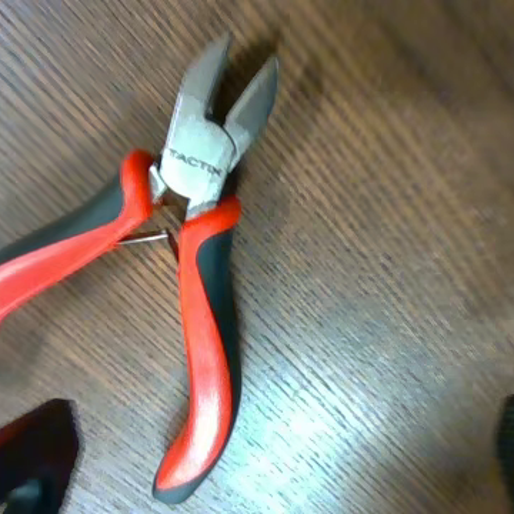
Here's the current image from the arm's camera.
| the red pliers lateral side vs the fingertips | left |
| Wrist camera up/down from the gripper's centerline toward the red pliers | up |
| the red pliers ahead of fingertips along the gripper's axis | 0.015 m |
